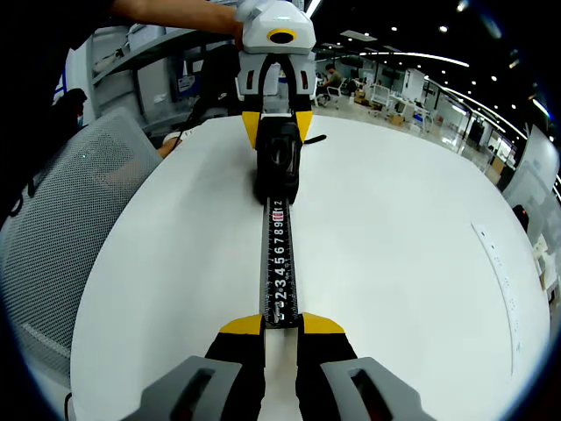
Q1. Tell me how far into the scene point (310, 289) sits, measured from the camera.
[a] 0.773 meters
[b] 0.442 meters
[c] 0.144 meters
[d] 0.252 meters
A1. c

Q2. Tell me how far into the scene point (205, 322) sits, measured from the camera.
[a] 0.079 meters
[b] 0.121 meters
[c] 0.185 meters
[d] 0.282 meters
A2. b

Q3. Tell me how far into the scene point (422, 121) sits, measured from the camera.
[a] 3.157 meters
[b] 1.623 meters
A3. a

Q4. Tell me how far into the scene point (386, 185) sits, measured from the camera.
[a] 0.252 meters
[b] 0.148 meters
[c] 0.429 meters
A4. a

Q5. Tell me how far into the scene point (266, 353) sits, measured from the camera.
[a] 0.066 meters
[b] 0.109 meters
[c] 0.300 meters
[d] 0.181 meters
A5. b

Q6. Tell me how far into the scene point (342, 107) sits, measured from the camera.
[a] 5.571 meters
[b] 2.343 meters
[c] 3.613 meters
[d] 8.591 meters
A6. c

